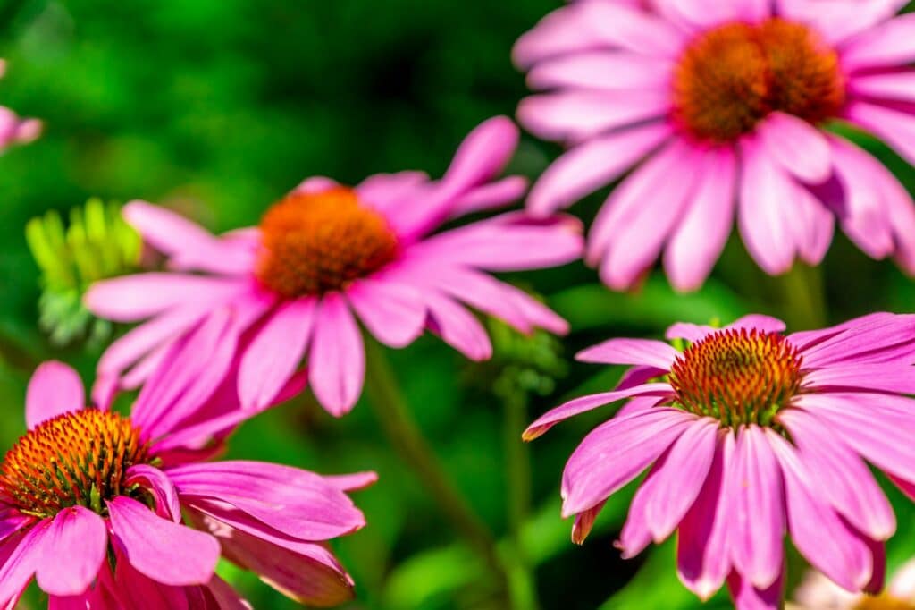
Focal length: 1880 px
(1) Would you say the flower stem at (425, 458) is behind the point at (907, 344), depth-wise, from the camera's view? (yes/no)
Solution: yes
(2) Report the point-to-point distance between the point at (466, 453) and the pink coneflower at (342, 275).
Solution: 0.155 meters
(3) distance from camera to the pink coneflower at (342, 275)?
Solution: 0.441 meters
